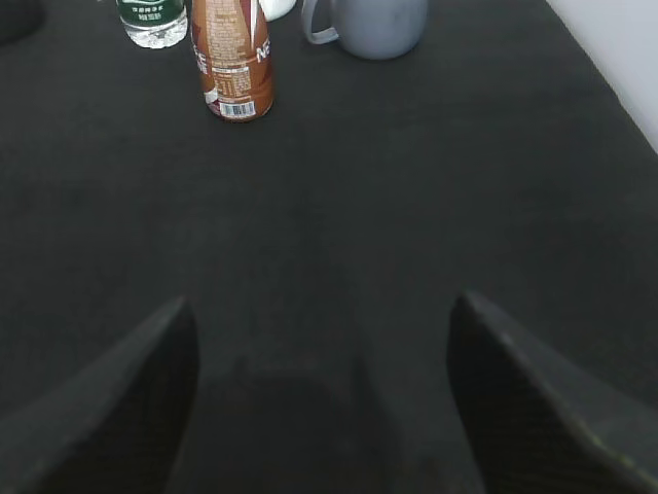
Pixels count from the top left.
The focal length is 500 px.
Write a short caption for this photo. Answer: Two bottles and a mug stand at the far side of a dark surface.
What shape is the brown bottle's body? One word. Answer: Cylindrical
What's the range from the camera to the grey mug at (376, 23)? Tell me briefly. Answer: Its depth is about 0.399 metres.
For this photo, is the surface at (543, 146) or the surface at (452, 64) closer to the camera? Tell me briefly. Answer: The surface at (543, 146).
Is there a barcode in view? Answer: Yes, there is a barcode on the brown bottle.
Please report the distance between the lens and the surface at (487, 120). Tell me briefly. Answer: The camera is 0.375 metres from the surface at (487, 120).
